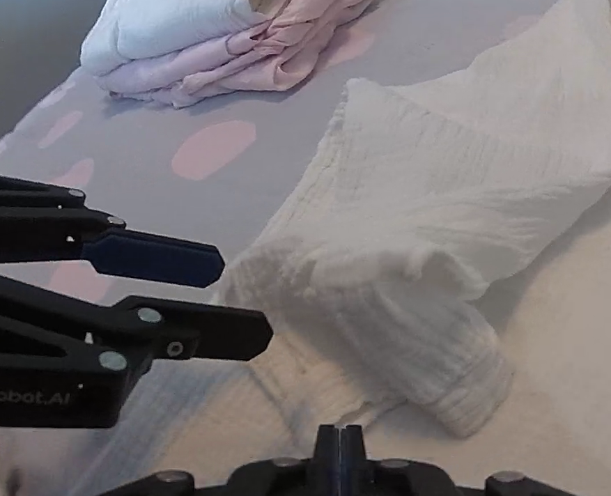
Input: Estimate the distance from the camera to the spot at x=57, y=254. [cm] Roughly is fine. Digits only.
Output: 18
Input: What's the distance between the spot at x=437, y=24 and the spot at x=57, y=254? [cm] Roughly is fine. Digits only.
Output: 39
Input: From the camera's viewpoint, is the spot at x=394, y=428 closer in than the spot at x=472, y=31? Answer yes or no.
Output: Yes
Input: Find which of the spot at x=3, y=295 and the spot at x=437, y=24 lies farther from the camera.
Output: spot at x=437, y=24
